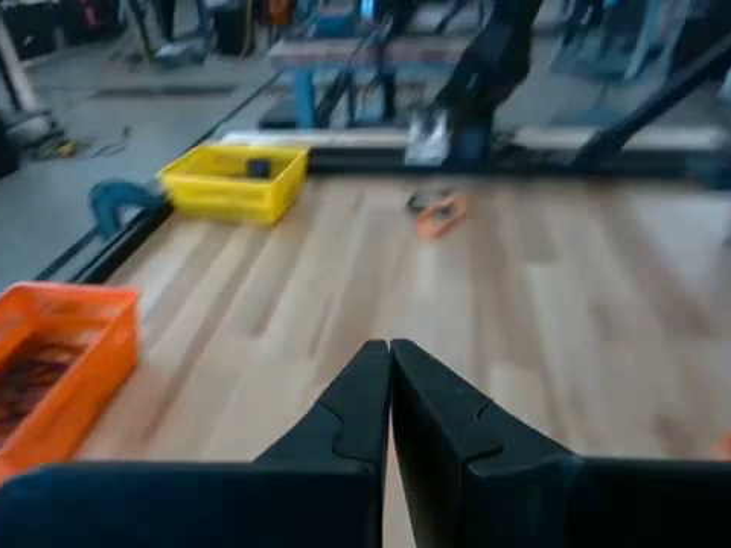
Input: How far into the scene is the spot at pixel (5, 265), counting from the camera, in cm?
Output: Its depth is about 220.5 cm.
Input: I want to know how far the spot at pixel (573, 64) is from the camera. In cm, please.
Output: The depth is 286.7 cm.
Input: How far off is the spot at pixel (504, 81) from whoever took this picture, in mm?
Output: Approximately 583 mm.
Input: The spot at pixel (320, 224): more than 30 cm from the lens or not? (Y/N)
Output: Y
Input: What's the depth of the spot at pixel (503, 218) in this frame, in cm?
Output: I'd say 55.3 cm.
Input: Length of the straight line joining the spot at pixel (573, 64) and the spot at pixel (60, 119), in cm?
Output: About 396.3 cm, straight-line.
